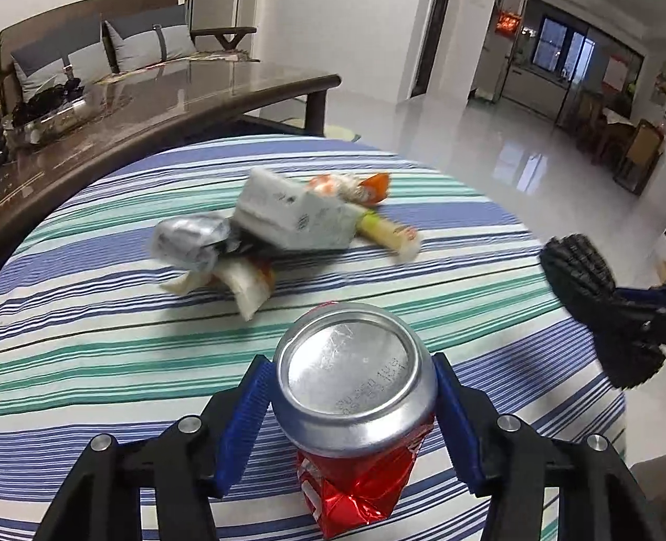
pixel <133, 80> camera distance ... 75.7 cm
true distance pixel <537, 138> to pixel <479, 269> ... 358.2 cm
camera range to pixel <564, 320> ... 25.7 cm
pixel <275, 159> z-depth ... 41.7 cm
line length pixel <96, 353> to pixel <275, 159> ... 32.8 cm
